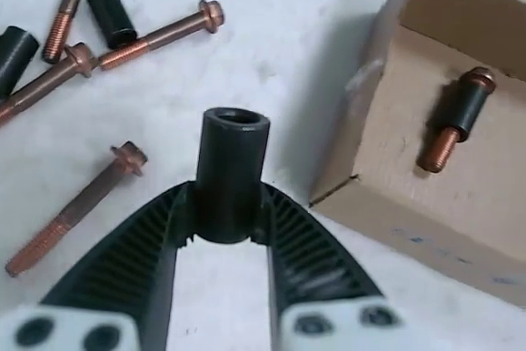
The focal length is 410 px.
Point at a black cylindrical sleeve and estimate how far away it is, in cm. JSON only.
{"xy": [233, 161], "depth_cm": 11.1}
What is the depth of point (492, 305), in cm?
20.6
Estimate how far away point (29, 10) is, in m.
0.23
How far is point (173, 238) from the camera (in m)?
0.11
